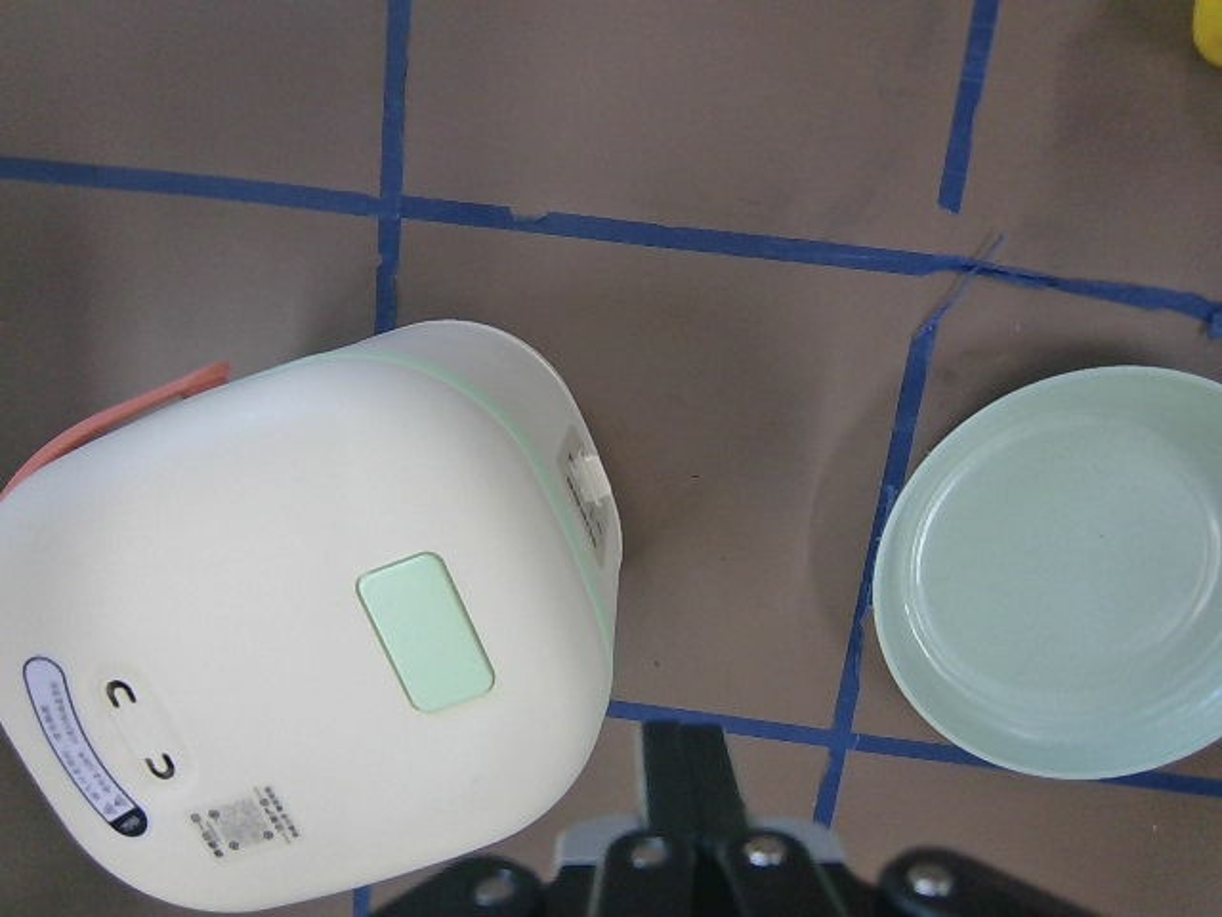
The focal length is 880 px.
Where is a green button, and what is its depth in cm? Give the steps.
Position in the image: (409, 597)
Endpoints: (394, 564), (458, 701)
Apparent size = √((458 − 394)² + (701 − 564)²) = 151 px
True size ≈ 4.4 cm
Depth = focal length × true size / apparent size = 880 × 4.4 / 151 = 25.6 cm
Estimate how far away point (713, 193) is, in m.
0.39
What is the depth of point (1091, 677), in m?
0.43
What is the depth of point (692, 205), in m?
0.39
